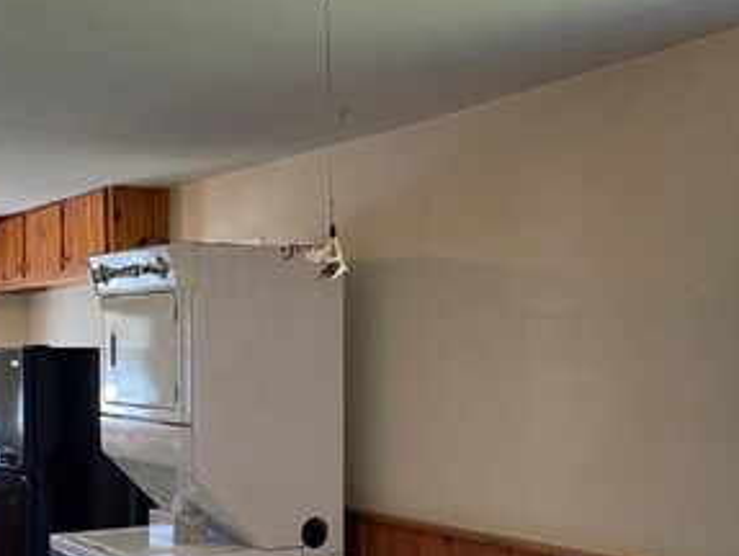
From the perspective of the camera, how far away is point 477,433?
144 inches

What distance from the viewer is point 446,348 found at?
3802 millimetres

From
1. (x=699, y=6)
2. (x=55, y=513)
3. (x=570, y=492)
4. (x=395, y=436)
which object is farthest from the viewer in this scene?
(x=55, y=513)

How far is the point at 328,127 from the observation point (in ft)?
13.2

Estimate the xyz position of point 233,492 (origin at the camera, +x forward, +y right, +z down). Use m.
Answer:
(3.73, -0.43, 0.68)

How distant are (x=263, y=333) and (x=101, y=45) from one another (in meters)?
1.25

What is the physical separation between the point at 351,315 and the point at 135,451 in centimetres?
90

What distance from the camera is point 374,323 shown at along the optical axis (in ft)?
13.6

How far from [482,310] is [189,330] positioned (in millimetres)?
900

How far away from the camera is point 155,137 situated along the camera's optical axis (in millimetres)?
4066

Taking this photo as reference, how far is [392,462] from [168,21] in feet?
6.04

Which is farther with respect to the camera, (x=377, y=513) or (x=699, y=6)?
(x=377, y=513)

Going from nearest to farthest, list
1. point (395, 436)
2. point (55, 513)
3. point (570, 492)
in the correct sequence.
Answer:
point (570, 492) < point (395, 436) < point (55, 513)

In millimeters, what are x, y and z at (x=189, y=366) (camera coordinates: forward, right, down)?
(3706, -562, 276)

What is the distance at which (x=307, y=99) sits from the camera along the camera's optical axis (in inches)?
141

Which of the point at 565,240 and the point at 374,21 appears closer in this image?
the point at 374,21

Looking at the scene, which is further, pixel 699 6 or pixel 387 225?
pixel 387 225

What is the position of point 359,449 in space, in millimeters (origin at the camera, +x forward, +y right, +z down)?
(4172, -36, 598)

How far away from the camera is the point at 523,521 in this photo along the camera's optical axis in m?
3.46

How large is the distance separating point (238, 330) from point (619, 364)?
122 centimetres

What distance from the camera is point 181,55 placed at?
2996 millimetres

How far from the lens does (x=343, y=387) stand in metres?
4.12

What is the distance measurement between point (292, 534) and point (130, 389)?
74 centimetres
